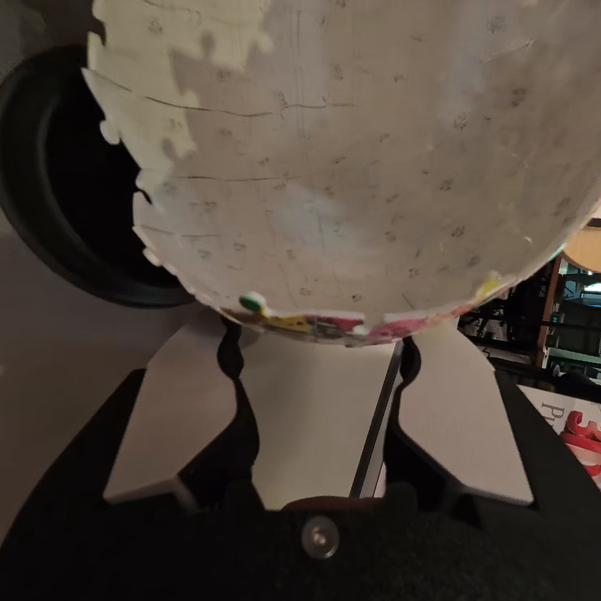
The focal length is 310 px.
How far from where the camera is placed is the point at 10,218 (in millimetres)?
103

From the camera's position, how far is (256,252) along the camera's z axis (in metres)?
0.139

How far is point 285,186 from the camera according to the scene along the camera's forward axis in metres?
0.149

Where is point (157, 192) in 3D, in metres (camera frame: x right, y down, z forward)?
(-0.050, -0.037, 0.116)

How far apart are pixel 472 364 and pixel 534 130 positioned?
0.241ft

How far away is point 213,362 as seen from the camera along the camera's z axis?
9.0cm

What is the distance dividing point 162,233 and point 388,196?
3.77 inches

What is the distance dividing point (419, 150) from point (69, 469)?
0.154 m

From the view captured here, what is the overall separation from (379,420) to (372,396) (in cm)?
3.8

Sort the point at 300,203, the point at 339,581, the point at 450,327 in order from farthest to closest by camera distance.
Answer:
the point at 300,203
the point at 450,327
the point at 339,581

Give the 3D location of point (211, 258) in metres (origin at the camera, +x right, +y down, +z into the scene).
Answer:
(-0.034, -0.016, 0.124)

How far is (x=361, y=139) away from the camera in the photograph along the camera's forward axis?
141 millimetres

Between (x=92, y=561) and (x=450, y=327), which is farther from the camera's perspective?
(x=450, y=327)

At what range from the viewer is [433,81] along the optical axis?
0.120 metres

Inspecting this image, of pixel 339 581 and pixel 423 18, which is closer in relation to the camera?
pixel 339 581

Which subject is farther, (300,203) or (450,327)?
(300,203)

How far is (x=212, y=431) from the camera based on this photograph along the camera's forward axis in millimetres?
69

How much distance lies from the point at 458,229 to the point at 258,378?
129mm

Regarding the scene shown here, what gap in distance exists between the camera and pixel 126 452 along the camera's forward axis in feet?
0.216

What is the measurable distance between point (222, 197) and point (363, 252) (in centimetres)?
6.6

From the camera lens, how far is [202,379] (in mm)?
84

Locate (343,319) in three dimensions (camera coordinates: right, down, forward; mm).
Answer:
(10, 5, 69)

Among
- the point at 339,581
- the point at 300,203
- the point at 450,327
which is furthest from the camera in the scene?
the point at 300,203
